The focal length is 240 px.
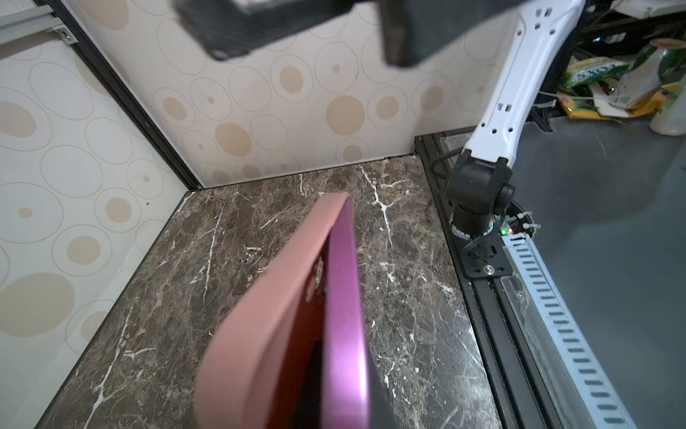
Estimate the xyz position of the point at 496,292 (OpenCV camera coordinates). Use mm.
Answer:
(244, 113, 374)

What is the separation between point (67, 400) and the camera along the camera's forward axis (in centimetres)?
41.4

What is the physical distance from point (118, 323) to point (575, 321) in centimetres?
80.0

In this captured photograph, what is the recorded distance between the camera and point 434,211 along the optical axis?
49.4 centimetres

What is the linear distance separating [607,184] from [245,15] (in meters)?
0.645

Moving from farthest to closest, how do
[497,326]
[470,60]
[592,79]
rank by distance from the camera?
[592,79]
[470,60]
[497,326]

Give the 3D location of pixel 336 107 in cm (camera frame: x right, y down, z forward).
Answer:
(-1.0, -26.2, 62.7)

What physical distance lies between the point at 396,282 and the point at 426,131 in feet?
1.405

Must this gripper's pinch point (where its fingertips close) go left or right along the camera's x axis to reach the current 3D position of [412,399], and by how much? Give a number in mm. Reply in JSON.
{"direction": "right", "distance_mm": 96}

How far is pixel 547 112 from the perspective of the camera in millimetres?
585

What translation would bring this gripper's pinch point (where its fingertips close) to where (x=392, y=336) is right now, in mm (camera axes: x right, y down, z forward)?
(81, 122, 270)

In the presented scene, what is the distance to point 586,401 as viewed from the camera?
276 mm

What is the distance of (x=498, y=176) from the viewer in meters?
0.323

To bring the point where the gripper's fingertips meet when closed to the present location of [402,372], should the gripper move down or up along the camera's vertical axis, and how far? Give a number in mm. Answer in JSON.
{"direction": "down", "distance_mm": 154}

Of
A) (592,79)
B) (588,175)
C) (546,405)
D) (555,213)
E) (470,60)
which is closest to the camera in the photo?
(546,405)

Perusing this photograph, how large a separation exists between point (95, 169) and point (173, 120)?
0.214 meters

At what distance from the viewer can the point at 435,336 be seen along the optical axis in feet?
1.159

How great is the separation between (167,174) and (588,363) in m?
0.984

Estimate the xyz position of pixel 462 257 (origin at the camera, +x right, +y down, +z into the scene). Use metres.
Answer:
(0.209, 0.067, 0.408)

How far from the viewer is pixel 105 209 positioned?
0.567m

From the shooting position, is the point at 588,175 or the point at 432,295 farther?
the point at 588,175

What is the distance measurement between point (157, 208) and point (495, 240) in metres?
0.843

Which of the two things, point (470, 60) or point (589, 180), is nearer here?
point (589, 180)

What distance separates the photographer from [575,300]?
1.117 ft

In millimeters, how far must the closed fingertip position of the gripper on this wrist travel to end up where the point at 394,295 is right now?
332

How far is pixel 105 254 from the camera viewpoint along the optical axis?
21.95 inches
